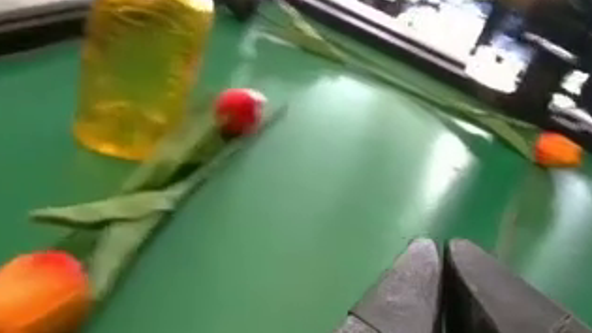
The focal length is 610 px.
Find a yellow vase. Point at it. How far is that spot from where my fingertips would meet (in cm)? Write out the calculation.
Where the fingertips would meet: at (440, 269), depth ≈ 11.0 cm
Yellow vase: at (149, 23), depth ≈ 33.6 cm
Ahead = object depth − fingertip depth = 33.6 − 11.0 = 22.6 cm
Right of the fingertips ≈ -14.0 cm
Down from the fingertips ≈ -9.6 cm
Distance = √(ahead² + right² + down²) = √(22.6² + (-14.0)² + (-9.6)²) = 28.3 cm
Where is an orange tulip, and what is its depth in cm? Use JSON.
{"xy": [25, 307], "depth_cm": 22.4}
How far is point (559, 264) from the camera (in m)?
0.464
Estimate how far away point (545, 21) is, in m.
0.663
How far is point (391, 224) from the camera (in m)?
0.419
